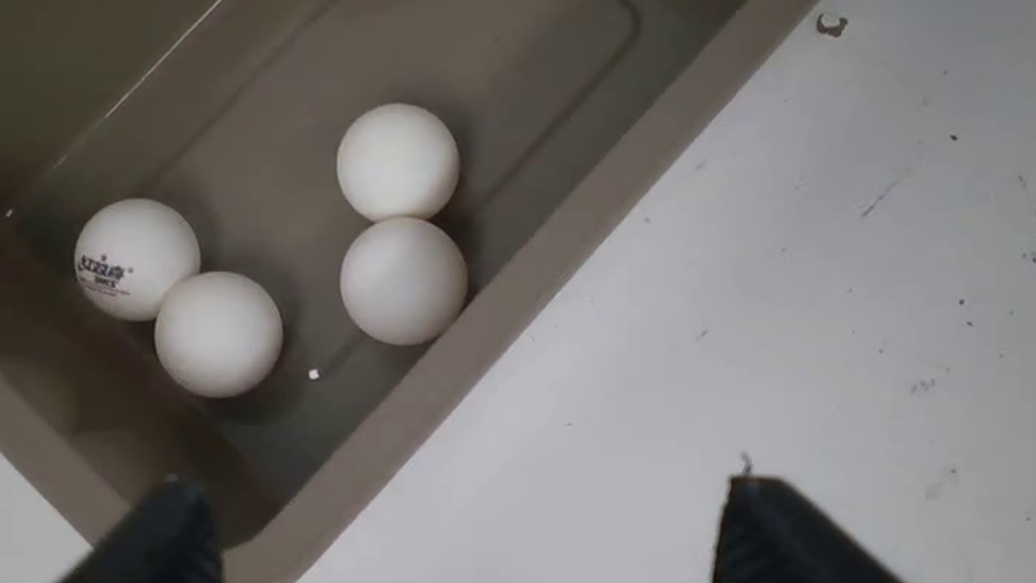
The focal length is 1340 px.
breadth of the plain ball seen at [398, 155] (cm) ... 3.9
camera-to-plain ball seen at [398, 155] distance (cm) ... 42.4
